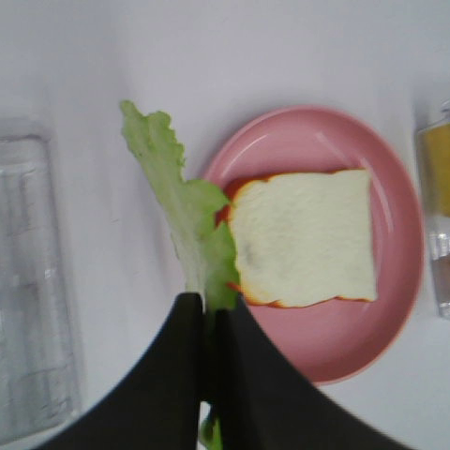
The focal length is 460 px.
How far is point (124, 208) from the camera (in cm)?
33.2
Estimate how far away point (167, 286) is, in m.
0.339
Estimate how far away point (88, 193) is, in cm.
32.3
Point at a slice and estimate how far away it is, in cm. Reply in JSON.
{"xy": [300, 225], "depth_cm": 35.4}
